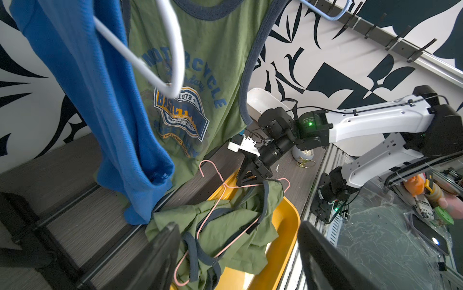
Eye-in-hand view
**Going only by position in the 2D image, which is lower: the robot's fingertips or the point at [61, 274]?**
The point at [61, 274] is lower in the 2D image.

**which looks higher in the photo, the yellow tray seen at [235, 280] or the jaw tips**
The jaw tips are higher in the photo.

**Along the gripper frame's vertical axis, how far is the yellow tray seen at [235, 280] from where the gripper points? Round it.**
The gripper should go 40 centimeters down.

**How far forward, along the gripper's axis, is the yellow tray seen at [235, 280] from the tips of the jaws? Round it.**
Looks like 16 centimeters.

